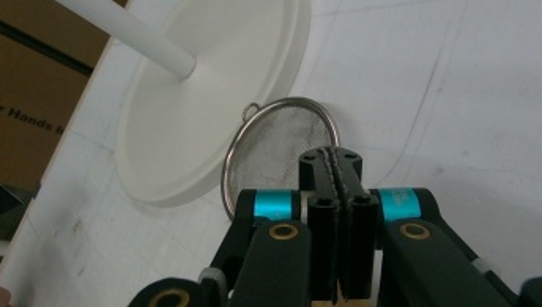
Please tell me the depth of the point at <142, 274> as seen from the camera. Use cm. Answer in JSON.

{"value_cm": 23.0}

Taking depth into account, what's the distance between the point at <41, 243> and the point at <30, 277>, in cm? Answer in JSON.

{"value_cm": 3.6}

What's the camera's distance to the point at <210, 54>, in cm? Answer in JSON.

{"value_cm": 25.3}

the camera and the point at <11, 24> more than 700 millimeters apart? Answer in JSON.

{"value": true}

